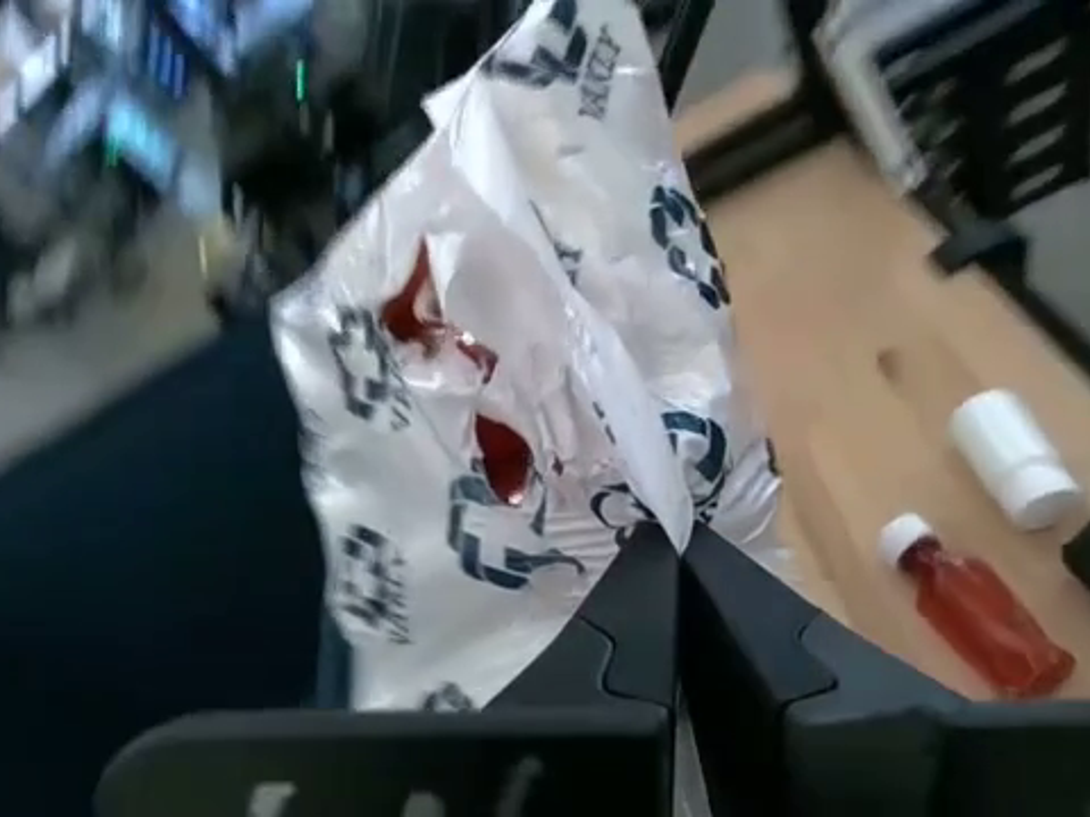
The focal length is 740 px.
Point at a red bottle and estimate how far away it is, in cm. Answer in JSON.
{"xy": [970, 609], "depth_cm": 37.5}
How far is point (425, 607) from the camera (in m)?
0.133
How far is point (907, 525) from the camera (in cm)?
42.2
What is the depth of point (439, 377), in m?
0.125
